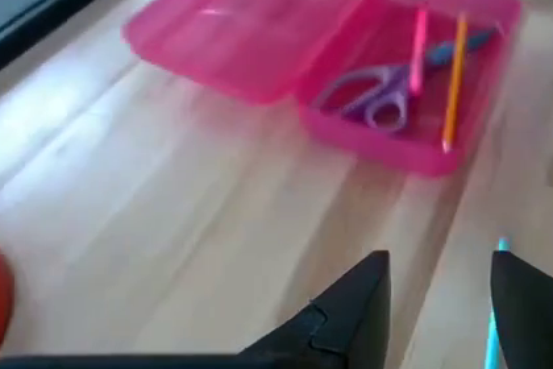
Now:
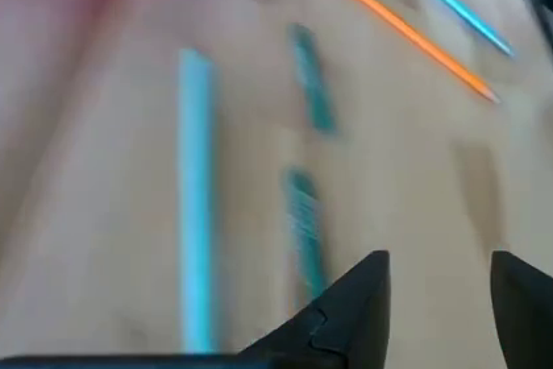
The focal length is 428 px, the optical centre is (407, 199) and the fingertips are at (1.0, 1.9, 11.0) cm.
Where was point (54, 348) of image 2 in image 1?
out of view
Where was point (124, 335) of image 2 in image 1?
out of view
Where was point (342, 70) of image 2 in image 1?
out of view
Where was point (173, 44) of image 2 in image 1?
[490, 231]
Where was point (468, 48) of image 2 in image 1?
out of view
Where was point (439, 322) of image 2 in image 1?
out of view
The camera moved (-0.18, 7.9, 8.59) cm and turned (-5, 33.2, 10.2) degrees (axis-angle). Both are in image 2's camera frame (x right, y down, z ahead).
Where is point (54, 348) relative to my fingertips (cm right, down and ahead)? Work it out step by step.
In image 1: out of view, so can't triangulate
Depth by eye: about 13.0 cm
Right of the camera: about -10.9 cm
Down from the camera: about 4.6 cm
Offset = (right, down, depth) - fingertips = (-10.9, 4.6, 13.0) - (1.0, 1.9, 11.0) = (-11.9, 2.7, 2.0) cm
Would the fingertips close on that exact spot? no
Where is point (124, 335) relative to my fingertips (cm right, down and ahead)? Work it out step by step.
In image 1: out of view, so can't triangulate
Depth by eye: about 13.9 cm
Right of the camera = (x - centre x) * depth / focal length = (124 - 407) * 13.9 / 428 = -9.2 cm
Down from the camera = (y - centre y) * depth / focal length = (335 - 199) * 13.9 / 428 = 4.4 cm
Offset = (right, down, depth) - fingertips = (-9.2, 4.4, 13.9) - (1.0, 1.9, 11.0) = (-10.2, 2.5, 2.9) cm
Would the fingertips close on that exact spot? no
